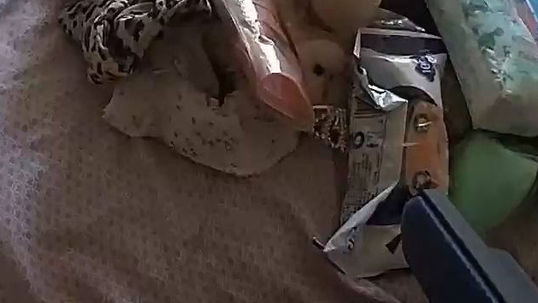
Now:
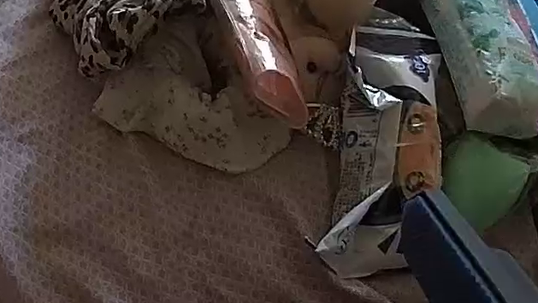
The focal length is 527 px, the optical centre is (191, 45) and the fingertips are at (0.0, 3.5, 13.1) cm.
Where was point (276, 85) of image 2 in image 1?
[282, 88]
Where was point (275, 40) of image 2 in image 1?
[281, 44]
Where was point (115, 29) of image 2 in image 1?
[122, 36]
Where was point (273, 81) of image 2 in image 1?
[278, 84]
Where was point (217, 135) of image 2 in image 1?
[225, 139]
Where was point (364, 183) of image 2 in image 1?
[372, 184]
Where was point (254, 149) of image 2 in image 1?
[262, 152]
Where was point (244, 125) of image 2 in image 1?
[251, 128]
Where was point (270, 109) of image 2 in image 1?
[276, 113]
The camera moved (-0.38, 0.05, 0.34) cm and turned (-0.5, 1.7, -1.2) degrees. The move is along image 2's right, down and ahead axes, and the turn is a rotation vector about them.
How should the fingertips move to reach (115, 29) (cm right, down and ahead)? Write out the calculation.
In image 1: (122, 36)
Lens distortion: too large to triangulate
Depth ≈ 20.3 cm
Right of the camera = (x - centre x) * depth / focal length = (115 - 191) * 20.3 / 527 = -2.9 cm
Down from the camera = (y - centre y) * depth / focal length = (29 - 45) * 20.3 / 527 = -0.6 cm
Offset = (right, down, depth) - fingertips = (-2.9, -0.6, 20.3) - (0.0, 3.5, 13.1) = (-2.9, -4.1, 7.2) cm
Between the fingers? no
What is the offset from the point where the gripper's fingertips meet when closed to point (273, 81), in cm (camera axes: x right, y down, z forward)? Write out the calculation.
In image 1: (278, 84)
Lens distortion: too large to triangulate
Depth ≈ 19.0 cm
Right of the camera = (x - centre x) * depth / focal length = (273 - 191) * 19.0 / 527 = 3.0 cm
Down from the camera = (y - centre y) * depth / focal length = (81 - 45) * 19.0 / 527 = 1.3 cm
Offset = (right, down, depth) - fingertips = (3.0, 1.3, 19.0) - (0.0, 3.5, 13.1) = (3.0, -2.2, 5.9) cm
Between the fingers? no
